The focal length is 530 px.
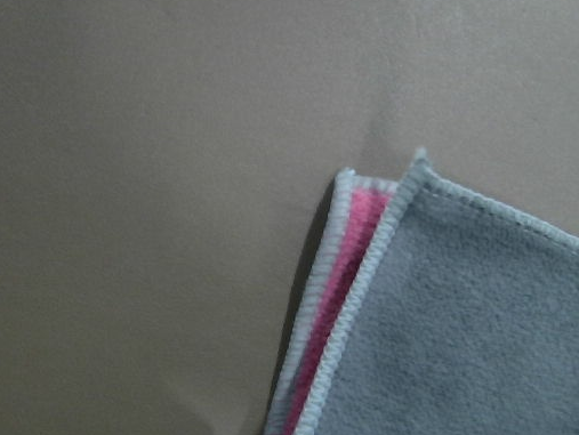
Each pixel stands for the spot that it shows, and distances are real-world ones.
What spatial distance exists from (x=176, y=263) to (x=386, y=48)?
0.332 ft

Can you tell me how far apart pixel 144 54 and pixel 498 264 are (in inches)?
5.38

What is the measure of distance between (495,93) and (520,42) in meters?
0.022

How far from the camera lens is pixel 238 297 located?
0.169 m

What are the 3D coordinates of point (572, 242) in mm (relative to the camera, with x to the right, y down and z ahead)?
(102, 9, 188)

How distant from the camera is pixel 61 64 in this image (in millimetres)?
164

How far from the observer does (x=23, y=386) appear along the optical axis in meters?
0.157

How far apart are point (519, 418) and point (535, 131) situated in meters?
0.102

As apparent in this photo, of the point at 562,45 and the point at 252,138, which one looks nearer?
the point at 252,138

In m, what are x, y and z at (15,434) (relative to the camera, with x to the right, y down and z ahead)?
(-0.080, 0.063, 0.156)

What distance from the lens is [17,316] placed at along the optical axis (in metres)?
0.158

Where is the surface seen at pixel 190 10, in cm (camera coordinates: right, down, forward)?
(-3.2, -6.6, 17.2)

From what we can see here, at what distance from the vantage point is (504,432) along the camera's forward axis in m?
0.178

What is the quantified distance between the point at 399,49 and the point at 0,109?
0.129m

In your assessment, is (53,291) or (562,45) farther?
(562,45)

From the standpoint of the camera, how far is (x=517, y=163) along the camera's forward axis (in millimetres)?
189

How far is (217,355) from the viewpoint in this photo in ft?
0.548

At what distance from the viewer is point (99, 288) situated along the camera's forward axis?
162 mm

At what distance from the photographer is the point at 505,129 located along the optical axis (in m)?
0.189

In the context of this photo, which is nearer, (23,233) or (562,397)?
(23,233)

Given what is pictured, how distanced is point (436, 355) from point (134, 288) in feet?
0.330
